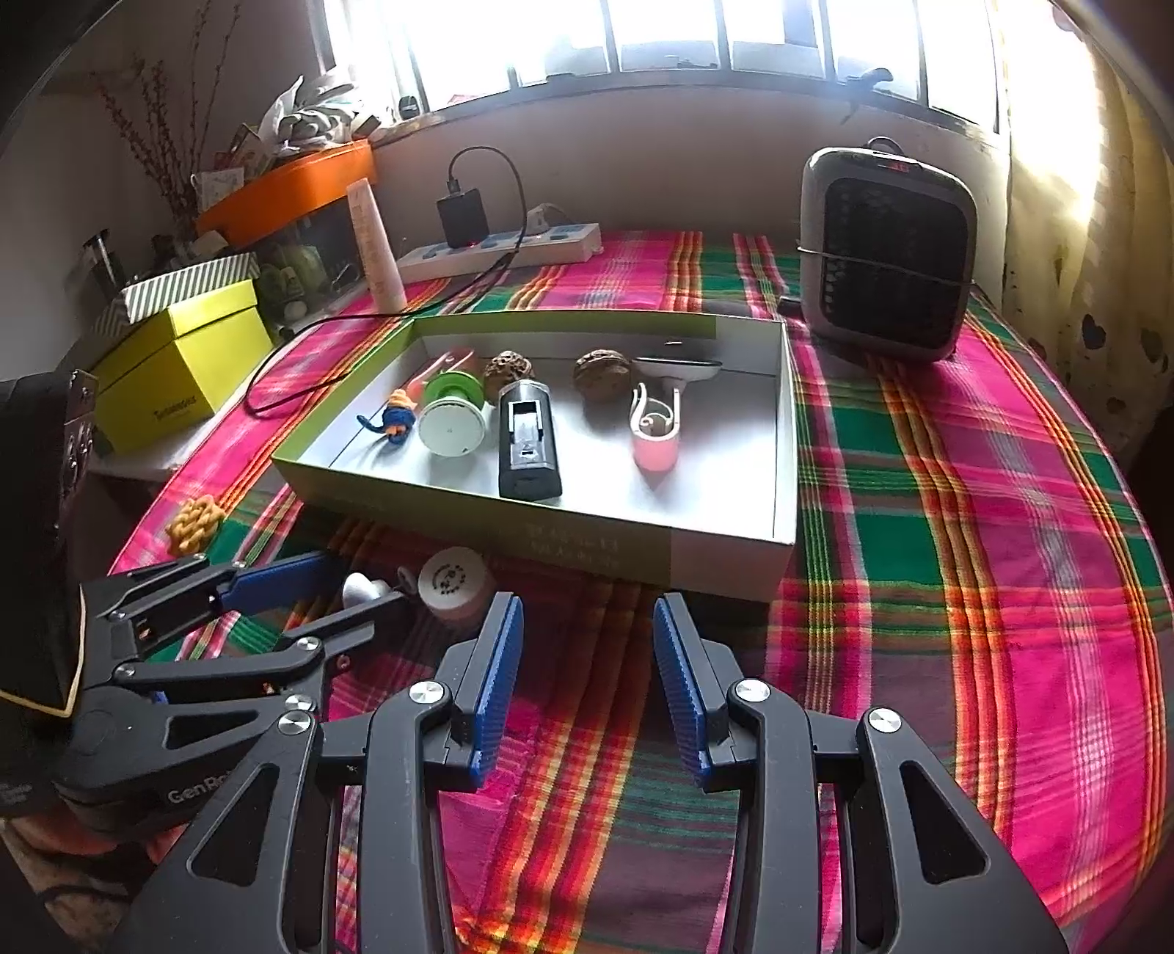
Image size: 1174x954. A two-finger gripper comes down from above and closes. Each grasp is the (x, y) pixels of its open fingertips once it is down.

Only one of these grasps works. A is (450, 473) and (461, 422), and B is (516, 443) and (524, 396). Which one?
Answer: A

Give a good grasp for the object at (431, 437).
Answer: [[418, 457], [498, 432]]

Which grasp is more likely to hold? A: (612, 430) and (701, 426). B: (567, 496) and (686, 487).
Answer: A

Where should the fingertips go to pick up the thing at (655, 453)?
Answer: [[609, 433], [702, 434]]

